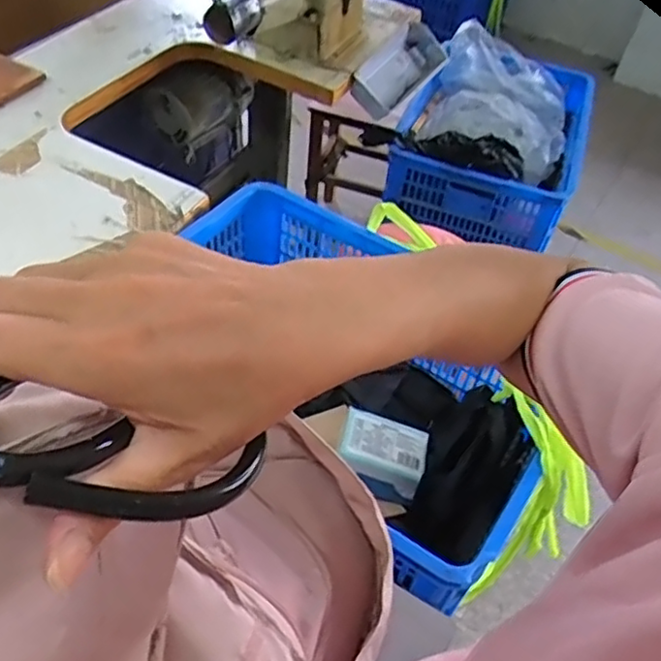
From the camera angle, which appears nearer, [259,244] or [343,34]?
[259,244]

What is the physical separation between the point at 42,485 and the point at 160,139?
141.0cm

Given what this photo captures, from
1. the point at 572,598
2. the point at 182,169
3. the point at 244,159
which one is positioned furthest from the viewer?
the point at 244,159

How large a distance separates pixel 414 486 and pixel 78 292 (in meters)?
0.70

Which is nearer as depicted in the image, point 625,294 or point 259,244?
point 625,294

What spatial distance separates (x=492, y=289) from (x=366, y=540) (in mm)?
373

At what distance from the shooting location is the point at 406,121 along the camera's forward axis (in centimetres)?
150.7

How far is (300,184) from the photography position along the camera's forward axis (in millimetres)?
1922

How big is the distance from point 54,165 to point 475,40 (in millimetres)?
1102

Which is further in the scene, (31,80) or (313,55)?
(313,55)

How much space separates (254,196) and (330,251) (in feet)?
0.50

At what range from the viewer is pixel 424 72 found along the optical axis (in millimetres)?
1448

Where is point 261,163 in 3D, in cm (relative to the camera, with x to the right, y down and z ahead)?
(-19.5, -47.1, 188.0)

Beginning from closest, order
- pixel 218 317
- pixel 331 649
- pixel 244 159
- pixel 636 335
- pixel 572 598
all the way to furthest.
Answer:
pixel 218 317, pixel 572 598, pixel 636 335, pixel 331 649, pixel 244 159

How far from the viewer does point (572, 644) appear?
0.26 metres

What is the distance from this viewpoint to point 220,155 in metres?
1.92

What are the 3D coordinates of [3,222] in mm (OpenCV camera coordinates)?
(-474, -156, 967)

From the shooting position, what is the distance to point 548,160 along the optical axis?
1.64 m

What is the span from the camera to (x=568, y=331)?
33.9 centimetres

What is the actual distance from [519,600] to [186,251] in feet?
4.46

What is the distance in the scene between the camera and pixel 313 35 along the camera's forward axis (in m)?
1.26

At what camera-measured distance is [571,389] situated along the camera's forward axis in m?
0.33

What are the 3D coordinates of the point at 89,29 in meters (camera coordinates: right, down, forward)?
(-0.471, -0.588, 1.306)
